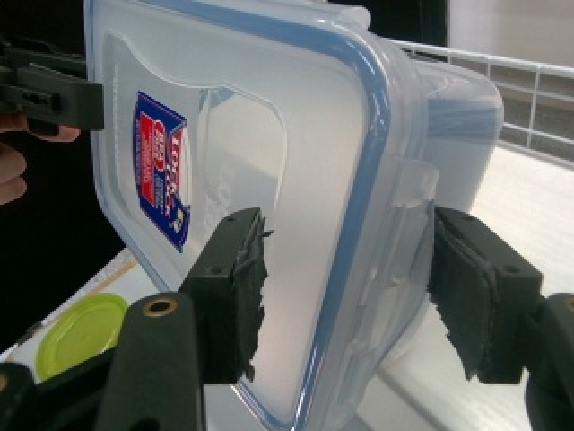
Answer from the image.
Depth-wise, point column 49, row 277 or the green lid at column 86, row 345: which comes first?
green lid at column 86, row 345
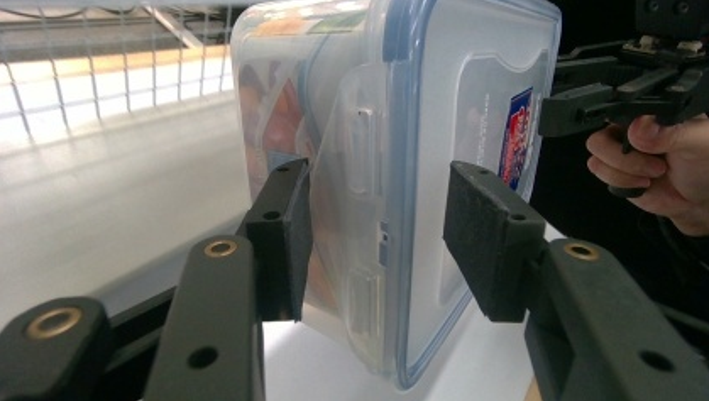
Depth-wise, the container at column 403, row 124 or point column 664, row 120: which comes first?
container at column 403, row 124
